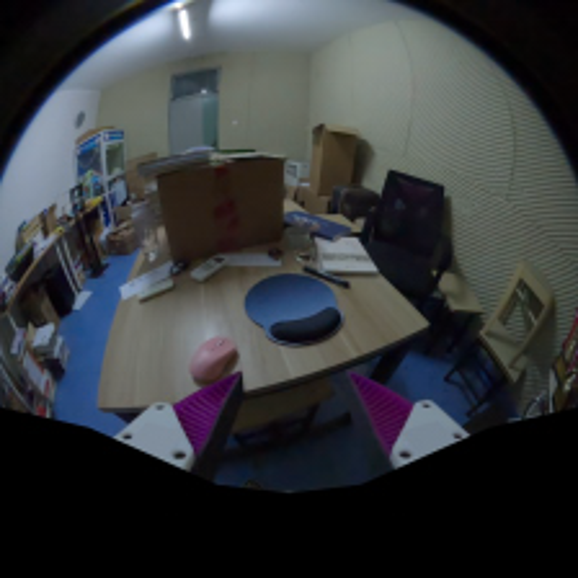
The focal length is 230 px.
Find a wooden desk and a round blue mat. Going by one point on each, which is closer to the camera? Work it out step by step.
Wooden desk: at (156, 349), depth ≈ 42.0 cm
Round blue mat: at (292, 310), depth ≈ 52.9 cm
Comparison: 42.0 < 52.9
Answer: wooden desk
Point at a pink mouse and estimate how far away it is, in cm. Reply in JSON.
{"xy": [215, 362], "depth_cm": 37.9}
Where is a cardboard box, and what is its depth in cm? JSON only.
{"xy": [220, 202], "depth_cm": 65.0}
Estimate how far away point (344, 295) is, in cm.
58.6
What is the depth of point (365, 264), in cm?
68.6
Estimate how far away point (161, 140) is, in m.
2.64
